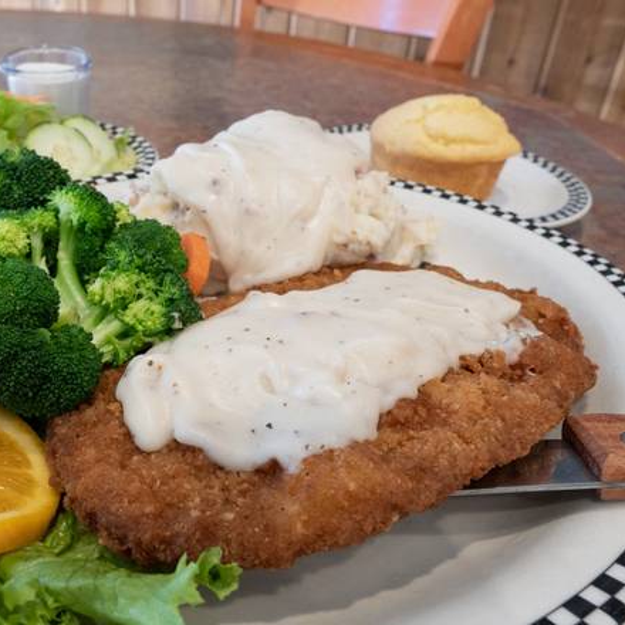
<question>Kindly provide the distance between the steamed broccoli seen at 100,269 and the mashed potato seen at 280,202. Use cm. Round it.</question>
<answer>8cm</answer>
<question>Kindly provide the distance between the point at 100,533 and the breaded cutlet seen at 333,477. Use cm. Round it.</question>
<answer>7cm</answer>
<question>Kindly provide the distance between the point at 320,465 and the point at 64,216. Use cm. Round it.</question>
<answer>13cm</answer>
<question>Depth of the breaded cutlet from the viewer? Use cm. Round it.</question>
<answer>31cm</answer>
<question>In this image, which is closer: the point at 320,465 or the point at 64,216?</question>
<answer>the point at 320,465</answer>
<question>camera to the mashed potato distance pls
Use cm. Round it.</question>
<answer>41cm</answer>
